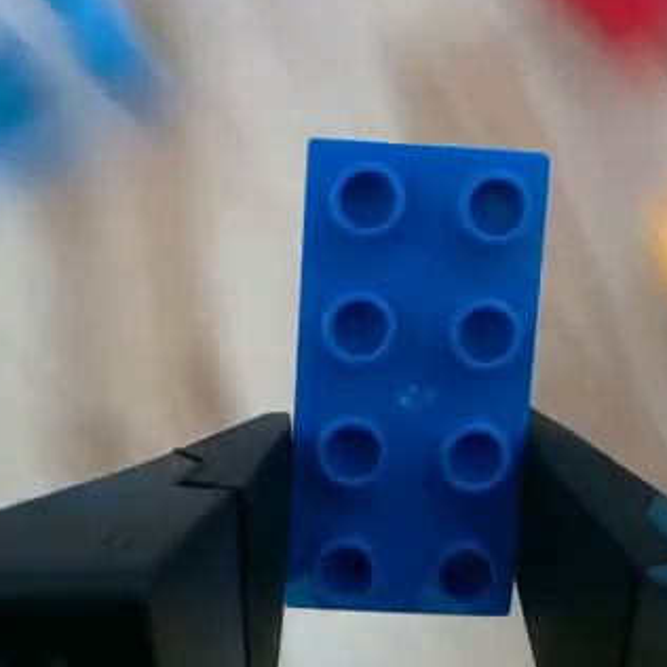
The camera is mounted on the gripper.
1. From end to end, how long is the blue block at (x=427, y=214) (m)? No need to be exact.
0.06
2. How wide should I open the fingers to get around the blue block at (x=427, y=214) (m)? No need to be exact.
0.03
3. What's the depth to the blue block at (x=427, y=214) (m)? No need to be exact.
0.09
